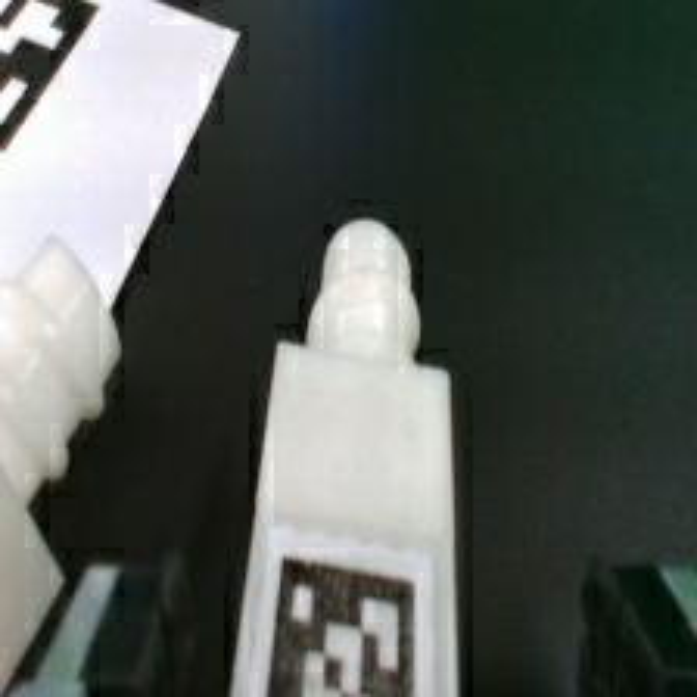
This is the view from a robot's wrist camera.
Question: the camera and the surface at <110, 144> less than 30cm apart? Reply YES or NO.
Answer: YES

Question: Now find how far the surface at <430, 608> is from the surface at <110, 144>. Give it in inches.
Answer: Approximately 5.0in

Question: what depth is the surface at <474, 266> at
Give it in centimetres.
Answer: Approximately 13.8cm

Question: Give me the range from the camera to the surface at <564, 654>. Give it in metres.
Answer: Approximately 0.100m

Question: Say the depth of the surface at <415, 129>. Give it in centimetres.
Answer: Approximately 15.9cm

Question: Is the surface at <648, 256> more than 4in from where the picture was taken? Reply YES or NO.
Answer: YES

